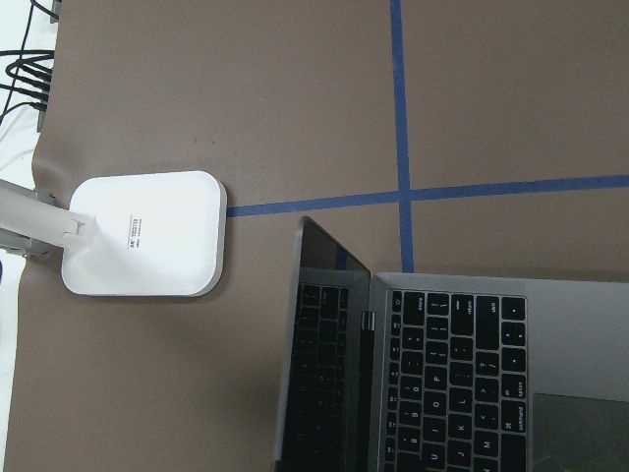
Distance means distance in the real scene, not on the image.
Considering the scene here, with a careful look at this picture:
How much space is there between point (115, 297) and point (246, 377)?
16.0 centimetres

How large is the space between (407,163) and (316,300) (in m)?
0.198

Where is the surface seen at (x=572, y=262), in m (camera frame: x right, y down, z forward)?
(0.202, 0.019, 0.356)

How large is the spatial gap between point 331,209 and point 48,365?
326 millimetres

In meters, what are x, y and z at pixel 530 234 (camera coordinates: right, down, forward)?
(0.174, -0.003, 0.368)

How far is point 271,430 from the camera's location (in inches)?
15.33

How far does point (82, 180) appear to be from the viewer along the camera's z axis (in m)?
0.494

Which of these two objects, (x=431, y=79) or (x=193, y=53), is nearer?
(x=431, y=79)

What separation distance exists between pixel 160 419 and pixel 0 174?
1.489 feet

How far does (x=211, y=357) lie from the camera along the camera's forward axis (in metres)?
0.417

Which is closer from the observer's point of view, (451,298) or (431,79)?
(451,298)

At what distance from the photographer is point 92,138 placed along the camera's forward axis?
19.75 inches

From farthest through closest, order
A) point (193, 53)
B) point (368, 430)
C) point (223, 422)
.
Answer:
point (193, 53), point (223, 422), point (368, 430)

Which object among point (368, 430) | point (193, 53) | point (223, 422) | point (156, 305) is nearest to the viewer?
point (368, 430)

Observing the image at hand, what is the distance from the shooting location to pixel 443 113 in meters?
0.406

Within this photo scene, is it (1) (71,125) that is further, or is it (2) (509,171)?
(1) (71,125)

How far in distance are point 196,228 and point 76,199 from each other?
0.468ft

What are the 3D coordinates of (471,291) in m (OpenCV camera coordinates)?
(0.125, 0.043, 0.364)

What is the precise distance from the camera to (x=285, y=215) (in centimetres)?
42.6

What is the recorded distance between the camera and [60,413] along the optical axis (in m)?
0.445

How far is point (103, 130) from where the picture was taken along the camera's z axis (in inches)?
19.70

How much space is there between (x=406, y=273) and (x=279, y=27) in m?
0.285

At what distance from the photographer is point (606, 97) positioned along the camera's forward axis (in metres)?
0.374
